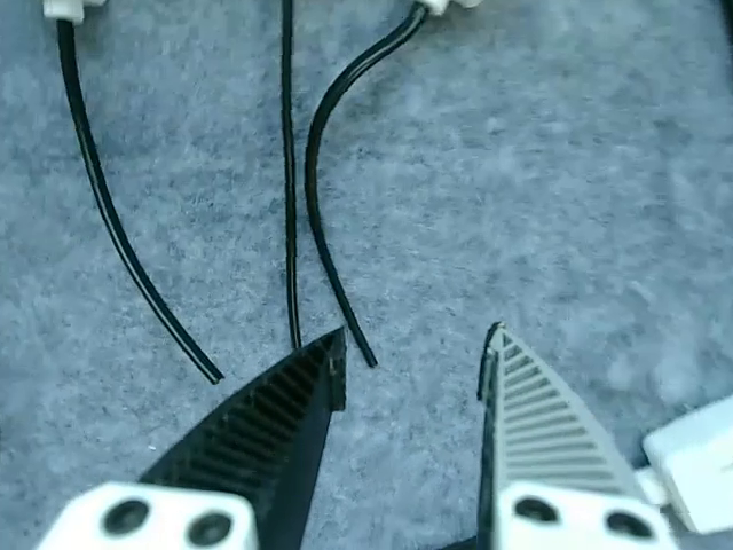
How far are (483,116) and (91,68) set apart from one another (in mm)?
131

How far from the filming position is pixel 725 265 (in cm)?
16.3

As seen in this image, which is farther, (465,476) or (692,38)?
(465,476)

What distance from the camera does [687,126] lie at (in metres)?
0.159

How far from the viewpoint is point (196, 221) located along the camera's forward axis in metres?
0.177

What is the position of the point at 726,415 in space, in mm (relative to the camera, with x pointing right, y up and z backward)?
(109, -42, -156)

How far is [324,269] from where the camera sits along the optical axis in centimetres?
17.5

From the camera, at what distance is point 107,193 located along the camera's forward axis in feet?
0.569

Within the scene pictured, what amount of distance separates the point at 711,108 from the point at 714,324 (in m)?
0.068

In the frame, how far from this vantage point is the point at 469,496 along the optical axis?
0.601 feet

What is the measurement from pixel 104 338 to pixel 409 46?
145 millimetres

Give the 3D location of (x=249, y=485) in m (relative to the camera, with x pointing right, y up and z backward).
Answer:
(-0.019, -0.034, -0.083)

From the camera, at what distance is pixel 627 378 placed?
6.75 inches

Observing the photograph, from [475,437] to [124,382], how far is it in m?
0.127

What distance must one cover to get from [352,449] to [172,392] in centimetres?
6.8

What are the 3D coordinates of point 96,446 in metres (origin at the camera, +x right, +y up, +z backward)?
(-0.100, -0.064, -0.193)

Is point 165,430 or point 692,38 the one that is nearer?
point 692,38

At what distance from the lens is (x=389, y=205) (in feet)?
0.557

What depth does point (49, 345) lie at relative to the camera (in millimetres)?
189

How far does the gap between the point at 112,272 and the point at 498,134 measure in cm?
13.9
